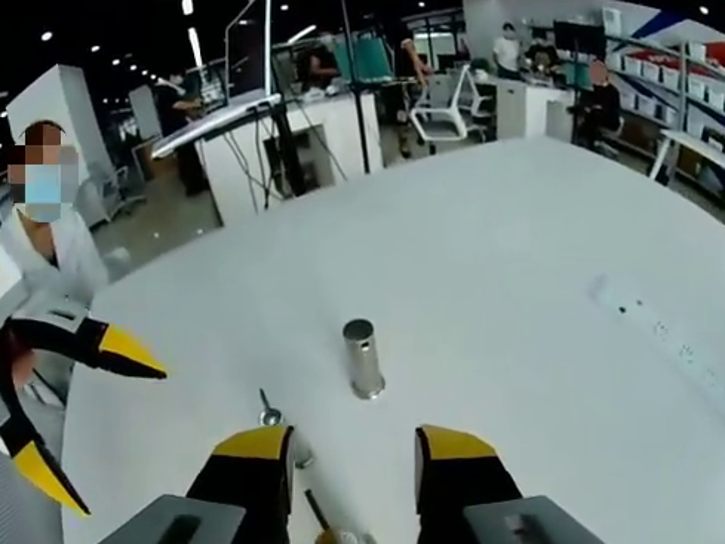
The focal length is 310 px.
Q: What is the range offset of the surface at (498, 147) behind the surface at (239, 248)? Round it.
A: 10 inches
Q: ok so the surface at (415, 274) and the surface at (590, 344), which one is further away from the camera in this shot
A: the surface at (415, 274)
Q: Could you check if the surface at (500, 395) is closer to the camera than 3 inches?
A: no
Q: Identify the one closer to the camera: the surface at (408, 269) or the surface at (346, 485).
A: the surface at (346, 485)
